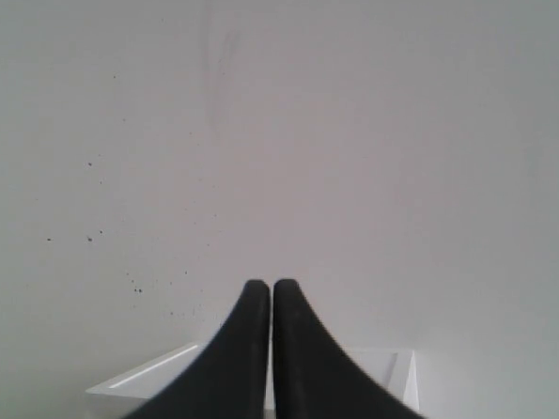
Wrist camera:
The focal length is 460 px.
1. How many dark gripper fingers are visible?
There are two dark gripper fingers.
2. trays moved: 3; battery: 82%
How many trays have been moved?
3 trays
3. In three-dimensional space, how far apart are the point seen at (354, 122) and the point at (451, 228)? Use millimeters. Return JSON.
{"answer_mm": 196}
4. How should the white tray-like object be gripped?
Gently, by its rim.
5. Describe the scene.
A mostly blank, pale grey surface fills the view, with a scatter of small dark specks on the left. At the bottom, a dark two-fingered gripper is in front of a white, shallow, tray-like object.
